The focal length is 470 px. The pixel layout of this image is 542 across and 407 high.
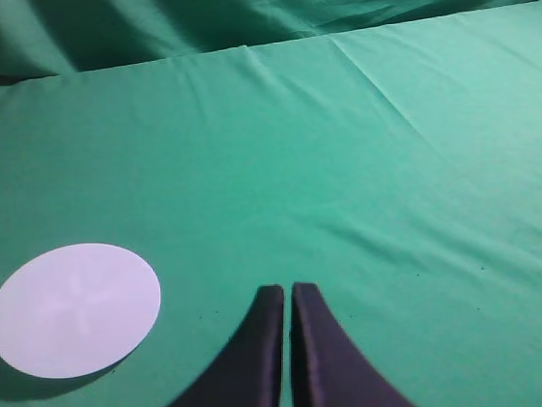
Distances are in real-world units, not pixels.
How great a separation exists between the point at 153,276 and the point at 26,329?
0.308 feet

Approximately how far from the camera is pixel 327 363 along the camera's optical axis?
8.2cm

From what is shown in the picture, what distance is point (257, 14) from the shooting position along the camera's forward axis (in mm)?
726

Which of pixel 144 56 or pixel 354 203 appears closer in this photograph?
pixel 354 203

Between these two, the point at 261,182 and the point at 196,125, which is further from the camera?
the point at 196,125

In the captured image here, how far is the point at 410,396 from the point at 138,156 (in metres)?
0.359

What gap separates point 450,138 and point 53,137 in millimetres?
445

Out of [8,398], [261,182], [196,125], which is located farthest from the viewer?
[196,125]

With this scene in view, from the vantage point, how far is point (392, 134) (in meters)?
0.529

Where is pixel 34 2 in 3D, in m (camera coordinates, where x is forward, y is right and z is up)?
(0.626, -0.307, 0.261)

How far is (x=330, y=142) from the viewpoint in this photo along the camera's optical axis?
0.522m

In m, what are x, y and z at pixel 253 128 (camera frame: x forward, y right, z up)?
(0.550, -0.020, 0.087)

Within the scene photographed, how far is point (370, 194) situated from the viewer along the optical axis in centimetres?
45.5

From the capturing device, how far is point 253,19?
72.9 centimetres

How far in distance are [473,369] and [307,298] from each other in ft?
0.869

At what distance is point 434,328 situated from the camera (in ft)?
1.137

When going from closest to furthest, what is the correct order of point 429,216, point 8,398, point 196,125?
point 8,398, point 429,216, point 196,125

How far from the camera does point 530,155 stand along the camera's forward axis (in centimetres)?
49.1

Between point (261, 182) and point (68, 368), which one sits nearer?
point (68, 368)

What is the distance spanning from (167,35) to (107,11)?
8.7 cm

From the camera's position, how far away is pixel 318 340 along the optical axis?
0.089 metres

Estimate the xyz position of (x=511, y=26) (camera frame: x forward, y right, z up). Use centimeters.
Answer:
(73.5, 37.5, 27.5)

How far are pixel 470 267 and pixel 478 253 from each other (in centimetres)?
1.9
